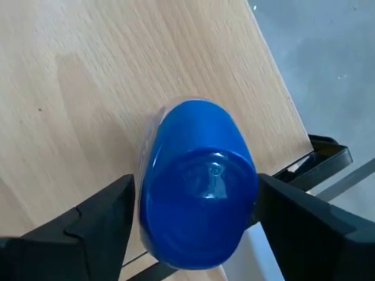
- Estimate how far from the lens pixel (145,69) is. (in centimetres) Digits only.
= 16.4
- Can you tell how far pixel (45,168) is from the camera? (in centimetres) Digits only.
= 15.5
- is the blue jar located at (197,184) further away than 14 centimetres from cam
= No
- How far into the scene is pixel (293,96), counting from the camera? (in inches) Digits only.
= 50.8
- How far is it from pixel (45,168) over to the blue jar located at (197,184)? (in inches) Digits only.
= 4.6
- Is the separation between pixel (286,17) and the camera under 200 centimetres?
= Yes
